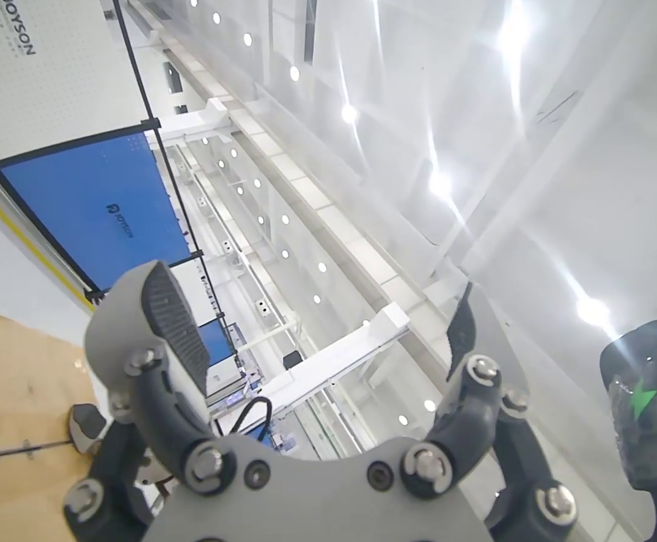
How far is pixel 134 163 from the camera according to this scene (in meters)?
2.13

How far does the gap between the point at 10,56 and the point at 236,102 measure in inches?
246.85

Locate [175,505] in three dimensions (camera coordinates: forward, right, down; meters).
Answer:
(0.053, -0.029, 0.045)

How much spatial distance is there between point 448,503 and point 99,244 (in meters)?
3.17

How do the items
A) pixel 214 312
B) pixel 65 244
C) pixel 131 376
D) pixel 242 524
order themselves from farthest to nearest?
pixel 214 312
pixel 65 244
pixel 131 376
pixel 242 524

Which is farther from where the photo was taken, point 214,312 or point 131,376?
point 214,312

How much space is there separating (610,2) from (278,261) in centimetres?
692.9

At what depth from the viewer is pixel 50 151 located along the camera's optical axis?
1.77 m

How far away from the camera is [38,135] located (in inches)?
66.05

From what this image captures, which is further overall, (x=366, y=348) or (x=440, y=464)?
(x=366, y=348)

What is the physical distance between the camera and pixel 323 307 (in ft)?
23.92

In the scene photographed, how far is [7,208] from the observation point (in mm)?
1855

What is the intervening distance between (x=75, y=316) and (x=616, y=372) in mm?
3256

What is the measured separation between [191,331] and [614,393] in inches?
22.25

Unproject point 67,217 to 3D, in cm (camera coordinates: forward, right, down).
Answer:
(213.9, -204.8, -41.7)

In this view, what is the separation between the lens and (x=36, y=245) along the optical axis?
6.953 feet

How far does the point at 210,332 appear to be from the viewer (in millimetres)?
4391

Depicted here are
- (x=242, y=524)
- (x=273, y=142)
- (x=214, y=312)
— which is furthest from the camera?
(x=273, y=142)

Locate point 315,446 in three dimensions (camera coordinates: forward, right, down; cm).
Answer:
(631.3, -28.0, 385.2)

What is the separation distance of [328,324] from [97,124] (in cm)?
599.1

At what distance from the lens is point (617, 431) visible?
1.185 ft

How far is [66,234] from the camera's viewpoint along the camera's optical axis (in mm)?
2227

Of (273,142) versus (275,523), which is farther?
(273,142)
